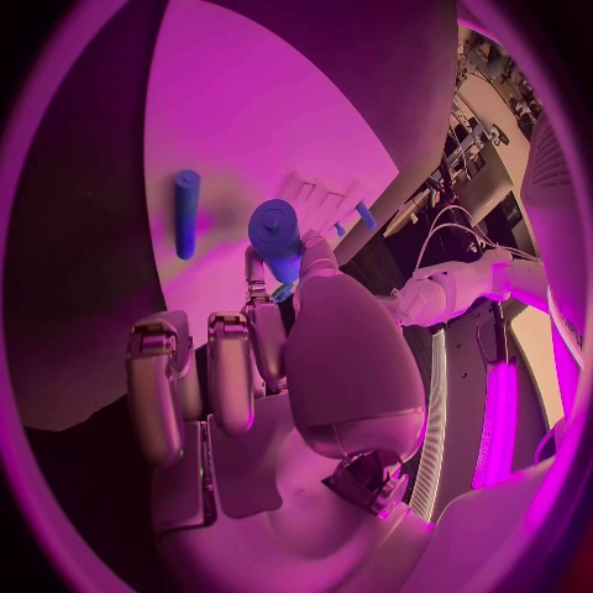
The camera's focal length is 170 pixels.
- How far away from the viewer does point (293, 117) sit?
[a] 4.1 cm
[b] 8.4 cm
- b
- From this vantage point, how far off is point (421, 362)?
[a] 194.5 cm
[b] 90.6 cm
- a
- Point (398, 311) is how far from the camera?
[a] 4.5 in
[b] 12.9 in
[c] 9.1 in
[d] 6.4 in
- b
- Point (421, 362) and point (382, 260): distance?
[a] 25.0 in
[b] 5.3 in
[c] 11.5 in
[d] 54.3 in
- d
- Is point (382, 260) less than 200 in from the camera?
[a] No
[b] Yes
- b
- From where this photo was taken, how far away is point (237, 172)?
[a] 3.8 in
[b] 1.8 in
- a
